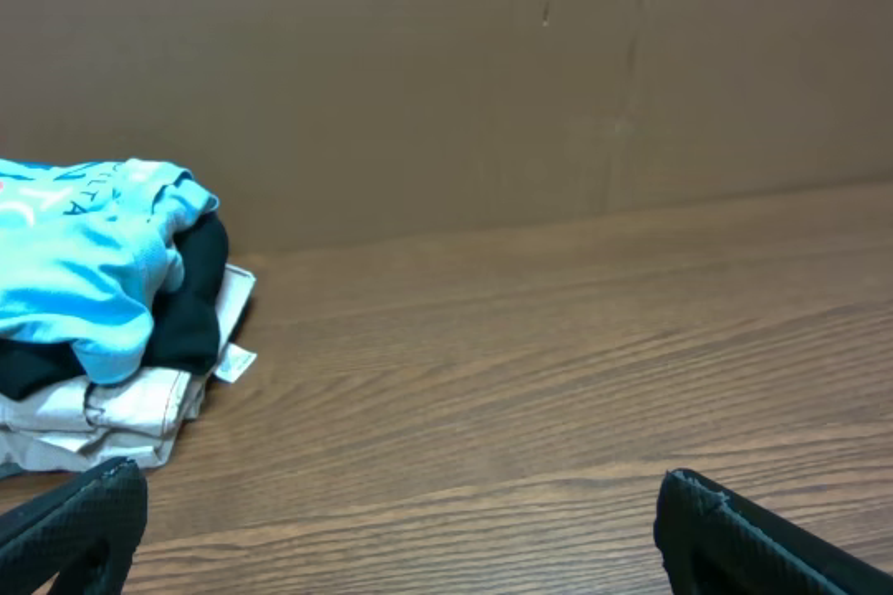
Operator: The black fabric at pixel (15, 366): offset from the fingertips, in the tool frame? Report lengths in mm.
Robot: 207 mm left / 84 mm down / 167 mm forward
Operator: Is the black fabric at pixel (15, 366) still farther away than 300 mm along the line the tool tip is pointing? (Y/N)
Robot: N
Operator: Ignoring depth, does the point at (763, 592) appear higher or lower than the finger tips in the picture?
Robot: lower
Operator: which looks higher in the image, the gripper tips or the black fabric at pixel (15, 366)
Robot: the black fabric at pixel (15, 366)
